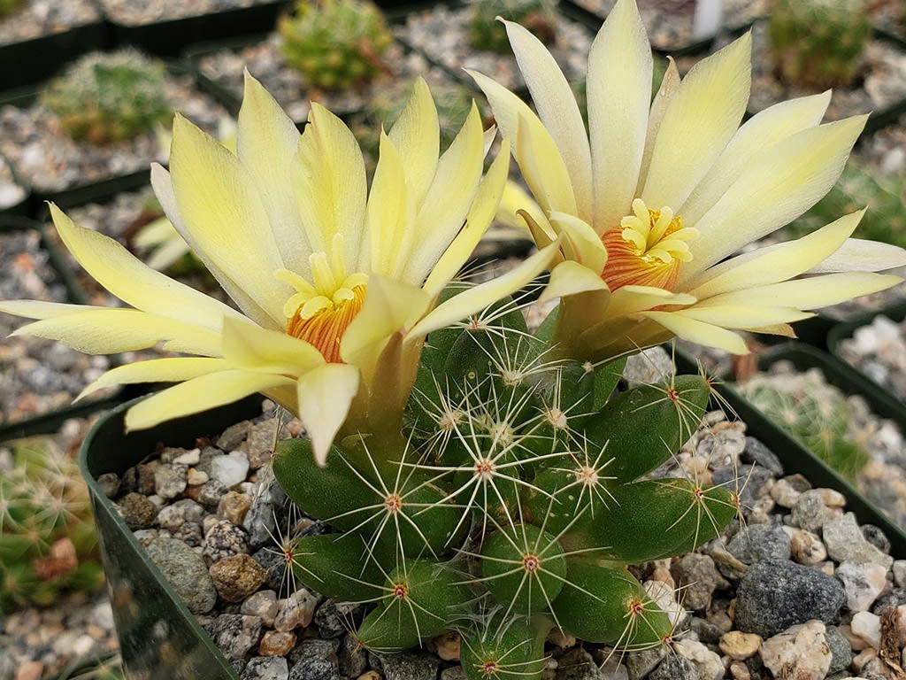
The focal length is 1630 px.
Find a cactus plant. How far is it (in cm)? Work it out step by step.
Position in the image: (505, 501)
Opposite edges: (295, 544), (730, 490)
Size in pixels = √((730 − 295)² + (544 − 490)²) = 438 px
Physical size ≈ 4.7 cm
Depth = focal length × physical size ÷ size in pixels = 1630 × 4.7 ÷ 438 = 17.5 cm
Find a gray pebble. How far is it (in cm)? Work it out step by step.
Position in the image: (786, 597)
Opposite edges: (737, 602), (844, 591)
Size in pixels = √((844 − 737)² + (602 − 591)²) = 108 px
Physical size ≈ 1.3 cm
Depth = focal length × physical size ÷ size in pixels = 1630 × 1.3 ÷ 108 = 19.6 cm
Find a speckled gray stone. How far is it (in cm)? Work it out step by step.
Position in the image: (184, 573)
Opposite edges: (157, 537), (211, 608)
Size in pixels = √((211 − 157)² + (608 − 537)²) = 89 px
Physical size ≈ 1.0 cm
Depth = focal length × physical size ÷ size in pixels = 1630 × 1.0 ÷ 89 = 18.3 cm
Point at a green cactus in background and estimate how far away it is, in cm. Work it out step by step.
Position in the image: (814, 416)
Opposite edges: (756, 375), (869, 458)
Size in pixels = √((869 − 756)² + (458 − 375)²) = 140 px
Physical size ≈ 2.4 cm
Depth = focal length × physical size ÷ size in pixels = 1630 × 2.4 ÷ 140 = 27.9 cm
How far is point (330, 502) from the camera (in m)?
0.172
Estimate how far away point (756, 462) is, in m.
0.217
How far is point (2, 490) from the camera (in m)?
0.267
